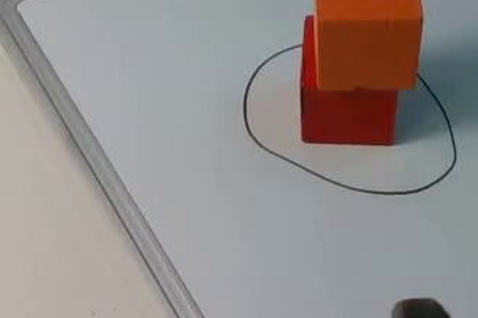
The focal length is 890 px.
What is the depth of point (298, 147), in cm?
48.1
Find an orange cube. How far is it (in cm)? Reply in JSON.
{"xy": [369, 3], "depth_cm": 40.8}
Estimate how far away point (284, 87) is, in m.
0.510
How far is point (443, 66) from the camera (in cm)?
52.0
